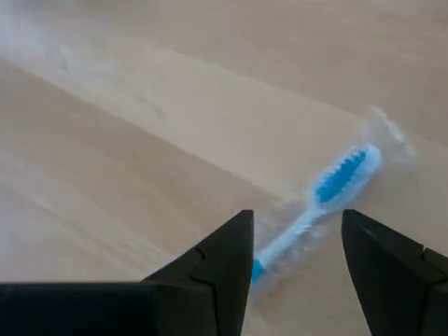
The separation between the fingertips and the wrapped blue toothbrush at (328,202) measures 2.2 cm.
